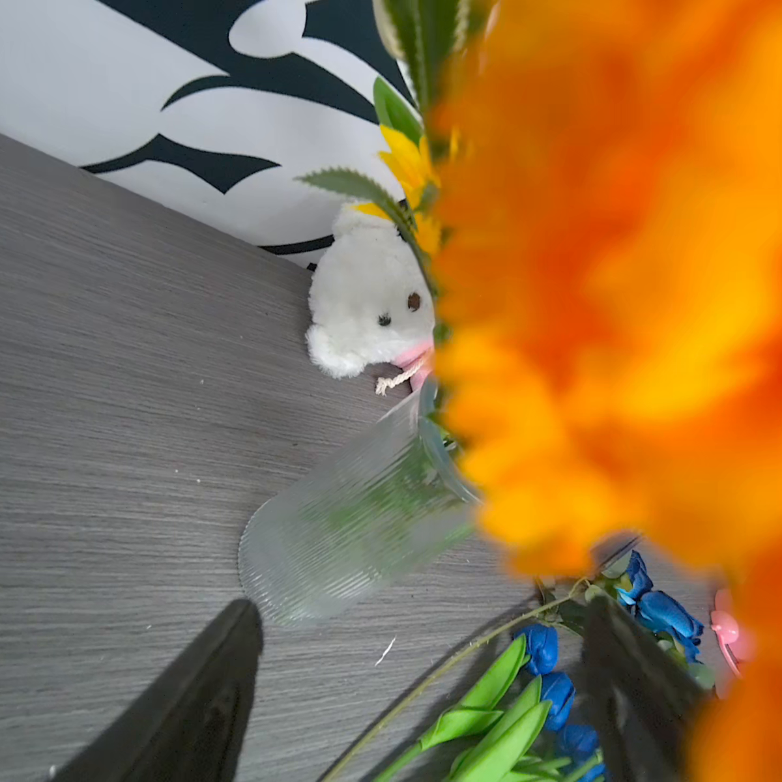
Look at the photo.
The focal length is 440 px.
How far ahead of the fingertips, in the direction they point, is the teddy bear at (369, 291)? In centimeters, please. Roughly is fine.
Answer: 31 centimeters
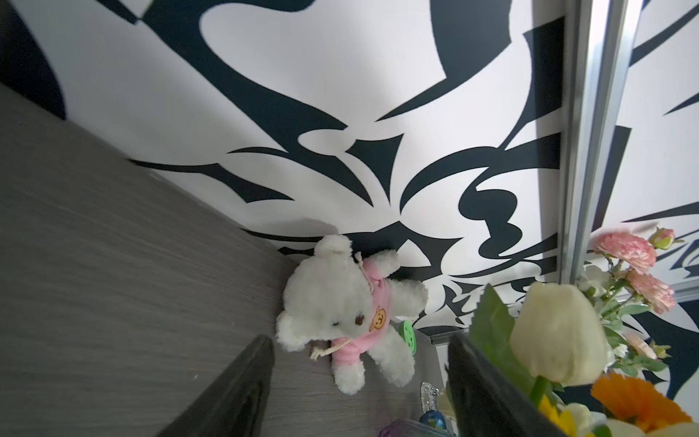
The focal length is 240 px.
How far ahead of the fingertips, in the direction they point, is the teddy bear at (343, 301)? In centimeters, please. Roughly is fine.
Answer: 17 centimeters
